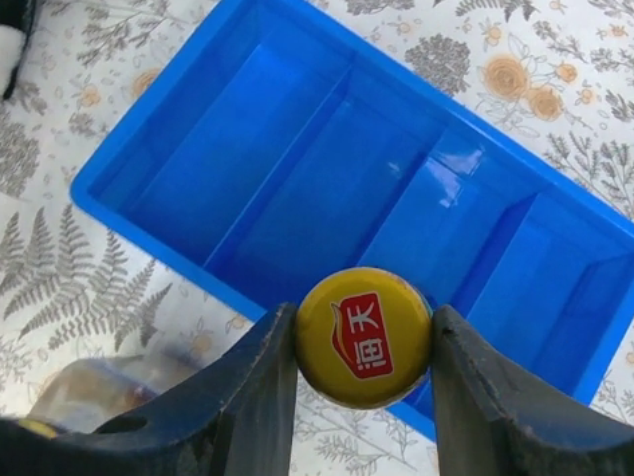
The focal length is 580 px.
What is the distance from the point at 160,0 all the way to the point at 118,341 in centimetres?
27.2

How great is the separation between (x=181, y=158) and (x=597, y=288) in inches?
13.00

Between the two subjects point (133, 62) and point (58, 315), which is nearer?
point (58, 315)

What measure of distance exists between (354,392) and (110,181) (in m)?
0.297

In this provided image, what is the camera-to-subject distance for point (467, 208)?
0.460 metres

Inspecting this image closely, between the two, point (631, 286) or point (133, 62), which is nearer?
point (631, 286)

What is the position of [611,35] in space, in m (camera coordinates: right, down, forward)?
(0.269, -0.185, 0.506)

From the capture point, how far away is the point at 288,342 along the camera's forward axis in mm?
127

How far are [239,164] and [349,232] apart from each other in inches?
3.93

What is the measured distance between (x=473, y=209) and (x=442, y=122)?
0.292 feet

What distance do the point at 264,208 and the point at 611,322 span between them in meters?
0.261

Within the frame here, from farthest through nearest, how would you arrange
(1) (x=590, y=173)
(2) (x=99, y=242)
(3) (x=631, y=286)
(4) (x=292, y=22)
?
(1) (x=590, y=173) > (2) (x=99, y=242) > (4) (x=292, y=22) > (3) (x=631, y=286)

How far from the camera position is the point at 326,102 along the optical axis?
0.419m

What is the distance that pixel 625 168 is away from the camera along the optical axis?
48.3 cm

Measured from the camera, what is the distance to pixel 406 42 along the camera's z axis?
0.490 metres

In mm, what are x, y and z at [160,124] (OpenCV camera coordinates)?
(-104, -76, 399)

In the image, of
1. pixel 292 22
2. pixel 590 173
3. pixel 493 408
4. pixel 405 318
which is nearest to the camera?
pixel 493 408

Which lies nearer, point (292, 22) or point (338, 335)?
point (338, 335)

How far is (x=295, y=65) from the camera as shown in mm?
467

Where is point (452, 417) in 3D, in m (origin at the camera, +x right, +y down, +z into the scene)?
(0.024, 0.031, 0.099)

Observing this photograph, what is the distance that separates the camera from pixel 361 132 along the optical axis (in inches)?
18.33

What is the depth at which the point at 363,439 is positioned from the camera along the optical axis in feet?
1.402

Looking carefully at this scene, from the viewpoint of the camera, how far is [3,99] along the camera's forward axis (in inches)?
17.96
